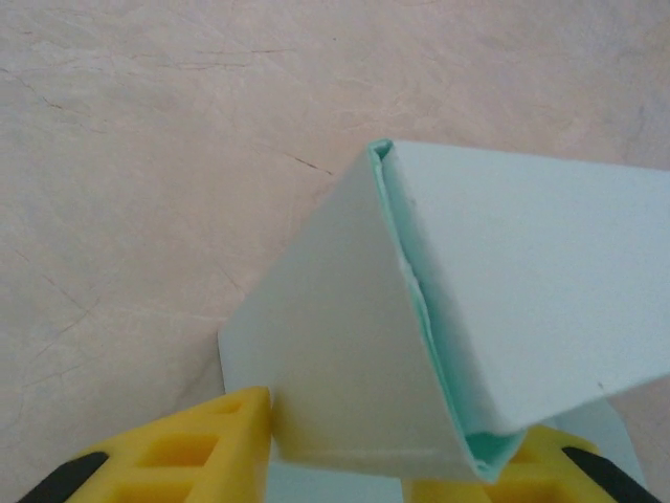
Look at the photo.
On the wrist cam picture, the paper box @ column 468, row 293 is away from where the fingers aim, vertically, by 4 centimeters up.
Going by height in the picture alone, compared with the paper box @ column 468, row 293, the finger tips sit lower.
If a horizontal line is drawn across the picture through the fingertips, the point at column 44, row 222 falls above it.
